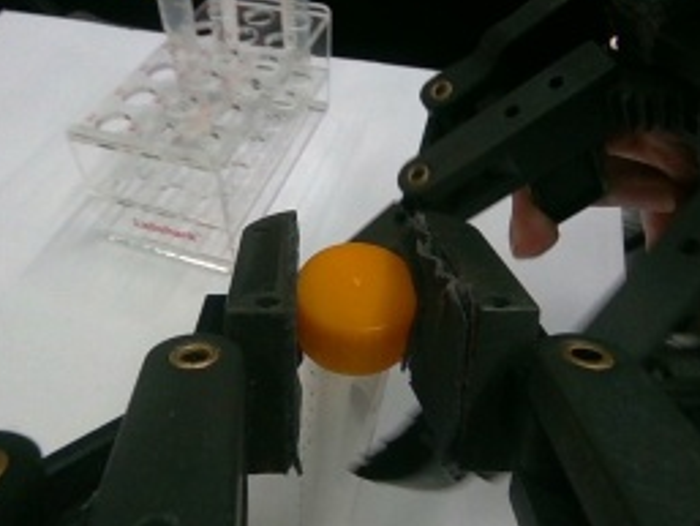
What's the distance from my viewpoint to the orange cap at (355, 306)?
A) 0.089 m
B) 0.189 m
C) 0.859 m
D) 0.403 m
A) 0.089 m
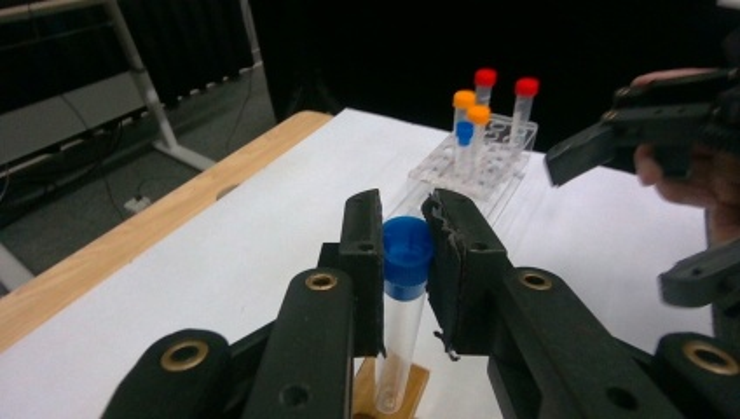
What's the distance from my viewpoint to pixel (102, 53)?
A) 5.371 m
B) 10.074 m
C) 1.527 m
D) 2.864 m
C) 1.527 m
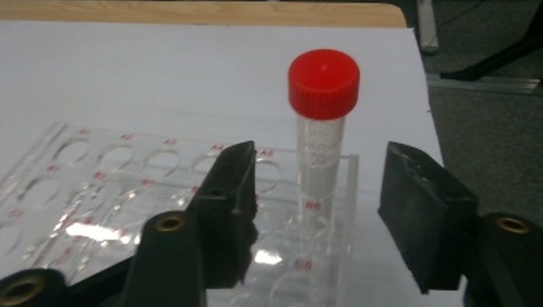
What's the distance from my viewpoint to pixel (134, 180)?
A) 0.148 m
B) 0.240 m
A) 0.148 m
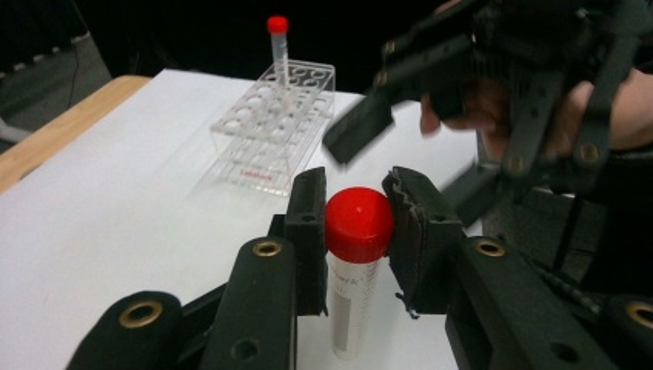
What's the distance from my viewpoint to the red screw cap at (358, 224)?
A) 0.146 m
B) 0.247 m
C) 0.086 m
C) 0.086 m
